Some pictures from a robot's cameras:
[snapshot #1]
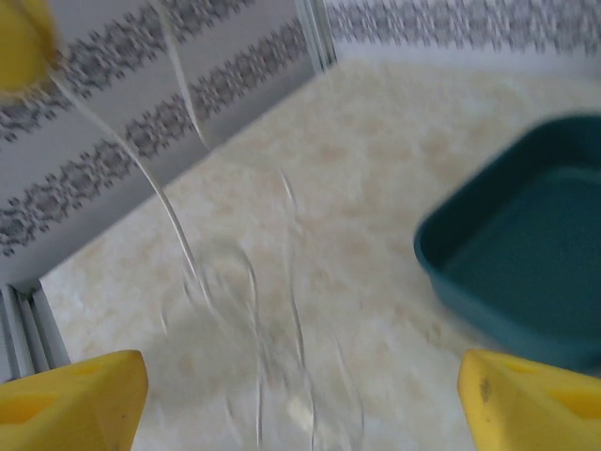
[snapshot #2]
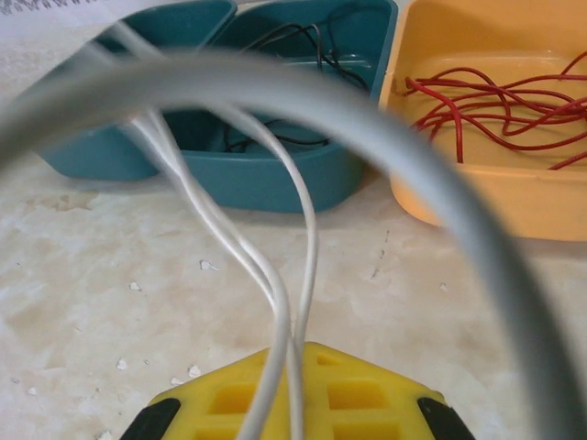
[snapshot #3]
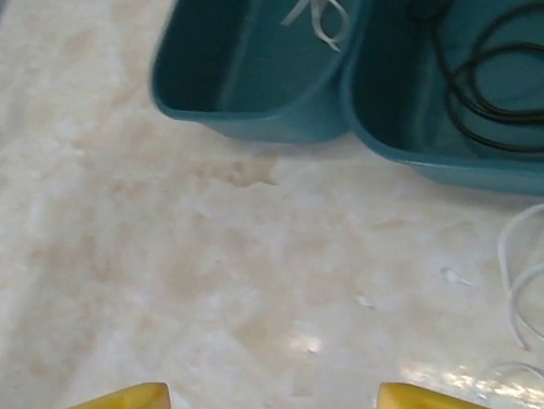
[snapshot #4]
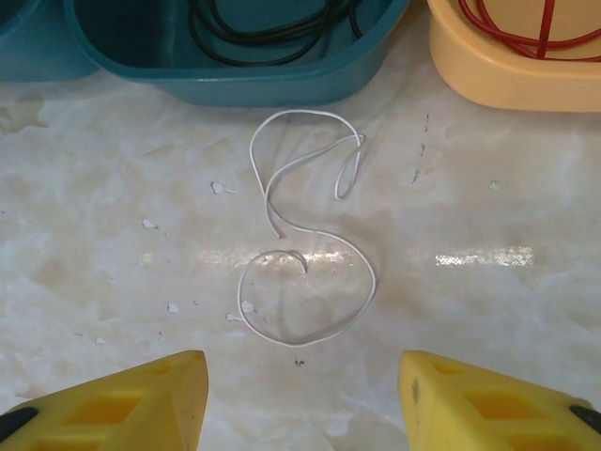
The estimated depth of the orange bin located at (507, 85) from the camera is 15.4 cm.
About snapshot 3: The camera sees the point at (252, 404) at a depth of 31.5 cm.
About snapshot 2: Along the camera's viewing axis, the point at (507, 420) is 16.2 cm out.
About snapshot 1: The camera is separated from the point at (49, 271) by 61.2 cm.
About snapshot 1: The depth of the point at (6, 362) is 45.5 cm.
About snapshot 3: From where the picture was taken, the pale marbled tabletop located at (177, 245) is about 39.5 cm away.
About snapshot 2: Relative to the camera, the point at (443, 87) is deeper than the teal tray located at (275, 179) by 9.5 cm.
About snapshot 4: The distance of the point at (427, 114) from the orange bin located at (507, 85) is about 5.0 cm.
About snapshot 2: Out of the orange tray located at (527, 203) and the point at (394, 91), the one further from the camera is the point at (394, 91).
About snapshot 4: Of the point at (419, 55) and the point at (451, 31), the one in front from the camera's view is the point at (451, 31).
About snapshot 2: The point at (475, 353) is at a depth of 18.3 cm.
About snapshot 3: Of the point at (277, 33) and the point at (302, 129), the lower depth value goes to the point at (302, 129).
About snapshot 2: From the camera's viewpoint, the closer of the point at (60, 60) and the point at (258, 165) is the point at (258, 165).
